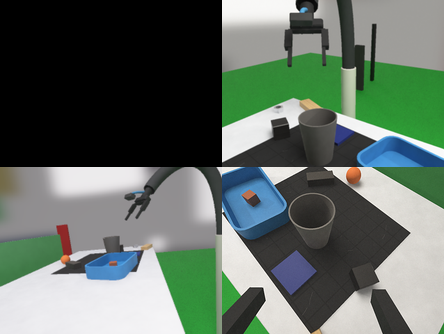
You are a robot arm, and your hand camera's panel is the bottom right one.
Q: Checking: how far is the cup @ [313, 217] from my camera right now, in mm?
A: ~320 mm
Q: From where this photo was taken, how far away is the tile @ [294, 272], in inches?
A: ~11.9 in
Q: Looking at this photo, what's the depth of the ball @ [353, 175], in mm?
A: ~404 mm
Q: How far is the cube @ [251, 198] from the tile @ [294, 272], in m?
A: ~0.250 m
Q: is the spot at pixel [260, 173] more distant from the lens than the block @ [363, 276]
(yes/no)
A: Yes
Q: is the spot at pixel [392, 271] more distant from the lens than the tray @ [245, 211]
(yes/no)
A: No
